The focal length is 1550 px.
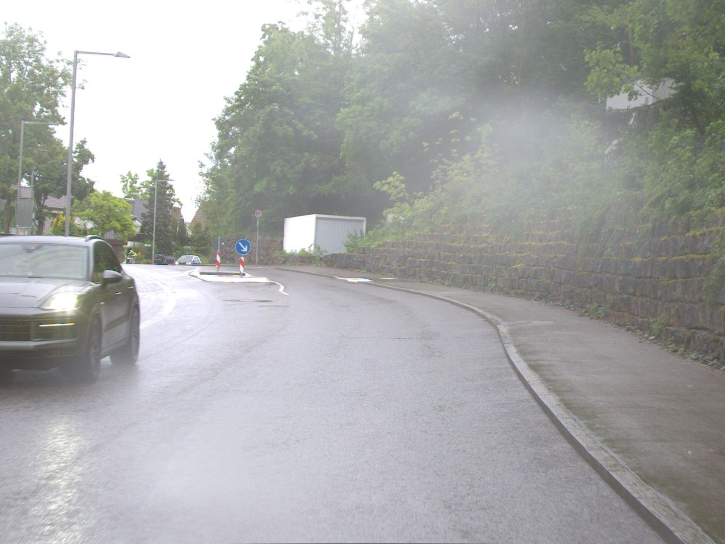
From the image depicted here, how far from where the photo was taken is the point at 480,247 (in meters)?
57.2

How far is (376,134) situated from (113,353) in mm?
58998

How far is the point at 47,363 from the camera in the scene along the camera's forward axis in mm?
17301

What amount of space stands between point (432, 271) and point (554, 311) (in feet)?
74.0

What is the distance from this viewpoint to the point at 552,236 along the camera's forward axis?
47.1 meters

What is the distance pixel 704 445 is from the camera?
40.4 feet

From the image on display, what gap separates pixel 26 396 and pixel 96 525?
8078 mm

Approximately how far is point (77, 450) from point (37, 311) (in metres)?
5.51

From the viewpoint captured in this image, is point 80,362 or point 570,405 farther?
point 80,362

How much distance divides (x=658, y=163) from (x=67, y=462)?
2820cm

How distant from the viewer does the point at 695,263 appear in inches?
988

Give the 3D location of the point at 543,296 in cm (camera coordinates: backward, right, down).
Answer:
(-4572, 531, 72)

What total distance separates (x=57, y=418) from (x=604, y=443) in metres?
5.10

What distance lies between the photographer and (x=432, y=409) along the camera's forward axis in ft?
51.9

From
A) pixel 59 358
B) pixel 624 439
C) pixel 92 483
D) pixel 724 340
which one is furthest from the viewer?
pixel 724 340

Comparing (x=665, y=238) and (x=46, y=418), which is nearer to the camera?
(x=46, y=418)

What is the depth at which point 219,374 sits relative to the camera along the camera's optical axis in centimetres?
2005

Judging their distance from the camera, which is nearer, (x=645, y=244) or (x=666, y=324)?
(x=666, y=324)

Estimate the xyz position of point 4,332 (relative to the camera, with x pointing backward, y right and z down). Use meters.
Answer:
(-17.48, -4.03, 0.68)

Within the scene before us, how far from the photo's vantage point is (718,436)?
12.8 meters

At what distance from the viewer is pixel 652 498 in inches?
377

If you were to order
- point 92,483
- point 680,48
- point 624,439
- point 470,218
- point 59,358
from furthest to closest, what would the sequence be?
point 470,218 → point 680,48 → point 59,358 → point 624,439 → point 92,483

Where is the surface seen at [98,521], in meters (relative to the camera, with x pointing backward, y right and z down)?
(-8.74, -1.49, 1.39)
